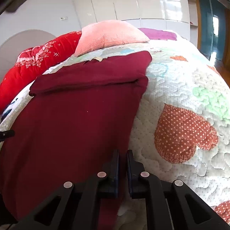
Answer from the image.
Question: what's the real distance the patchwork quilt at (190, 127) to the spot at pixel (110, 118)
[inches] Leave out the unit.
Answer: 4.4

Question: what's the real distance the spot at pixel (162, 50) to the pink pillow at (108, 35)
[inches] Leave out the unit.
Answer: 11.7

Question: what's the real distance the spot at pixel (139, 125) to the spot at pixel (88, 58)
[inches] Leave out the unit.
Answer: 17.6

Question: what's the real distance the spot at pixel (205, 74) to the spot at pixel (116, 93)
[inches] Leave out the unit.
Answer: 9.6

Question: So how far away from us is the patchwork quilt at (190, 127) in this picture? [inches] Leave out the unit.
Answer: 4.6

